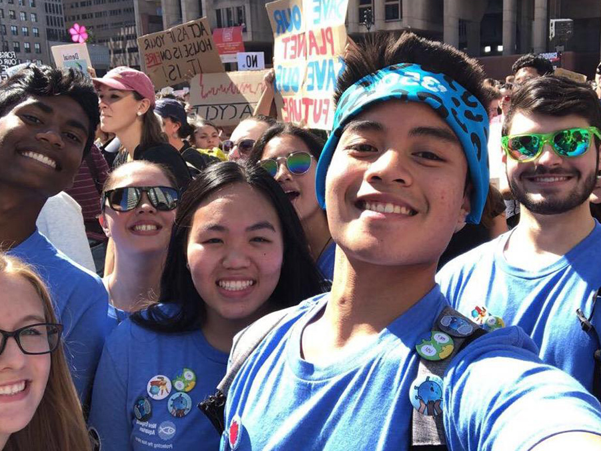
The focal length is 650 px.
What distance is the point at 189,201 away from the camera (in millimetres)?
2637

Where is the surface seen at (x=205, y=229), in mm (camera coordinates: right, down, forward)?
(-365, 17, 2497)

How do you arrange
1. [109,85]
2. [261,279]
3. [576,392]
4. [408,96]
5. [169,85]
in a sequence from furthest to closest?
1. [169,85]
2. [109,85]
3. [261,279]
4. [408,96]
5. [576,392]

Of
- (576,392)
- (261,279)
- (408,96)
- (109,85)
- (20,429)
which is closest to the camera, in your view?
(576,392)

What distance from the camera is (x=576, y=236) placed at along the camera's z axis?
8.93ft

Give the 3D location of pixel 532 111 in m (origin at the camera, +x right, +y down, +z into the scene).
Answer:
(1.08, -0.53, 2.99)

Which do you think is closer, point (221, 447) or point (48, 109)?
point (221, 447)

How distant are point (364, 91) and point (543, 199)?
1.43 metres

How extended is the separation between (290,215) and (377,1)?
57359 millimetres

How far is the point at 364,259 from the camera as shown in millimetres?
1639

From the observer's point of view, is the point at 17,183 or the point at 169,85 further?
the point at 169,85

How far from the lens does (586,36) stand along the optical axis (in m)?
54.9

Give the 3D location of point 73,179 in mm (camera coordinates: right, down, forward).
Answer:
(-1004, -205, 2901)

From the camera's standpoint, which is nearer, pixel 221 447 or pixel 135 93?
pixel 221 447

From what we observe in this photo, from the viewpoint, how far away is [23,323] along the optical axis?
201 centimetres

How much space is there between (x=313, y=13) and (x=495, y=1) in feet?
195

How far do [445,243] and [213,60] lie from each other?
26.9 ft

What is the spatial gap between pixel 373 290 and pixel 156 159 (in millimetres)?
3617

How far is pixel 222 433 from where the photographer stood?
6.12ft

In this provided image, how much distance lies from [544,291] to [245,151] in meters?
2.99

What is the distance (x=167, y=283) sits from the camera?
267cm

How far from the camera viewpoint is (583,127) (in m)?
2.91

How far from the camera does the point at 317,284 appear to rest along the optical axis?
2679 millimetres
